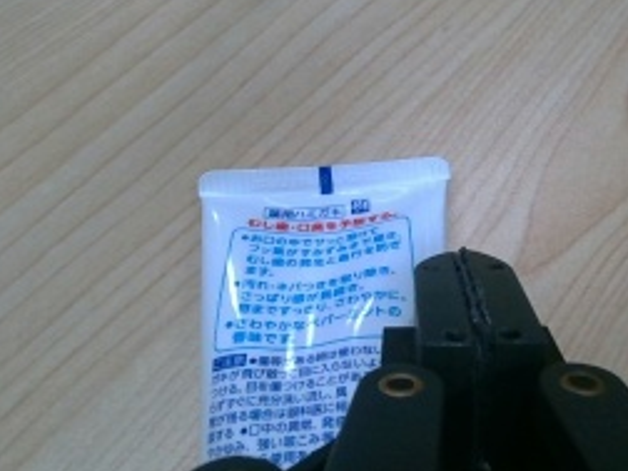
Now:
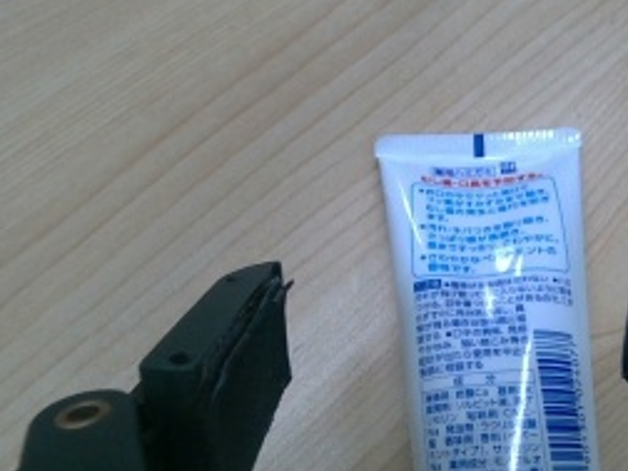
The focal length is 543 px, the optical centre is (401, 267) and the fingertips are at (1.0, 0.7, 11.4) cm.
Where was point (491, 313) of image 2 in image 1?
[304, 399]
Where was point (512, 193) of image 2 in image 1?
[358, 237]
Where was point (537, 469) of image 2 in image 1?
out of view
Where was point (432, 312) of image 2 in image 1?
[228, 400]
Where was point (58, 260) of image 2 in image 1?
out of view
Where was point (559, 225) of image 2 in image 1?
[408, 278]
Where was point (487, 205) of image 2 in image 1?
[326, 254]
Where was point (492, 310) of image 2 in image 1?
[306, 395]
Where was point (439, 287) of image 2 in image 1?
[243, 365]
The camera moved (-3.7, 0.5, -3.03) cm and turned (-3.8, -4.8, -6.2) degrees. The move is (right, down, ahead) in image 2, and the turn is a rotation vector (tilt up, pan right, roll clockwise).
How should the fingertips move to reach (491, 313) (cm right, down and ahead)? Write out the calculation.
In image 1: (304, 399)
Lens distortion: small
Without the rotation = (304, 399) rotated by (3.8, 4.8, 6.2) degrees = (340, 352)
Shift in x = 340 - 491 = -151 px
Pixels from centre = 340 - 401 = -61 px
Depth = (focal length × move right - pixels from centre × move ahead) / shift = (543 × (-3.7) - (-61) × (-3.03)) / (-151) = (-2009.1 - 184.83) / (-151) = -2193.93 / (-151) = 14.5 cm
Right of the camera = (x - centre x) × depth / focal length = (491 - 401) × 14.5 / 543 = 2.4 cm
Down from the camera = (y - centre y) × depth / focal length = (313 - 267) × 14.5 / 543 = 1.2 cm
Offset = (right, down, depth) - fingertips = (2.4, 1.2, 14.5) - (1.0, 0.7, 11.4) = (1.4, 0.5, 3.1) cm
Between the fingers? no
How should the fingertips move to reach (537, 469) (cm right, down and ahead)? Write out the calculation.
In image 1: out of view, so can't triangulate
Estimated depth ≈ 13.6 cm
Right of the camera = (x - centre x) × depth / focal length = (537 - 401) × 13.6 / 543 = 3.4 cm
Down from the camera = (y - centre y) × depth / focal length = (469 - 267) × 13.6 / 543 = 5.1 cm
Offset = (right, down, depth) - fingertips = (3.4, 5.1, 13.6) - (1.0, 0.7, 11.4) = (2.4, 4.4, 2.2) cm
Between the fingers? no
